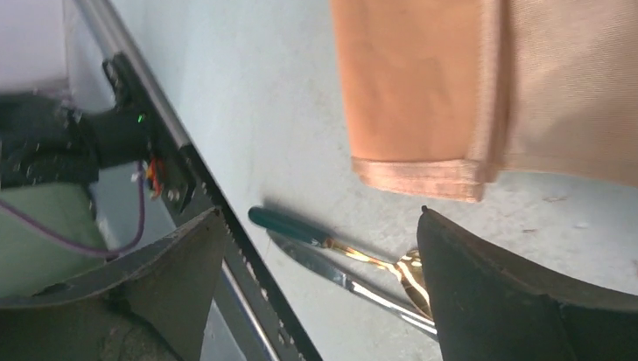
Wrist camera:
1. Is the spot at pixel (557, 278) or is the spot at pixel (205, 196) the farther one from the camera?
spot at pixel (205, 196)
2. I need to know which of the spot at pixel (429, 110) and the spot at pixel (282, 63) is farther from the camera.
spot at pixel (282, 63)
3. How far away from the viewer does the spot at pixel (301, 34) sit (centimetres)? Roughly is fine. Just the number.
23
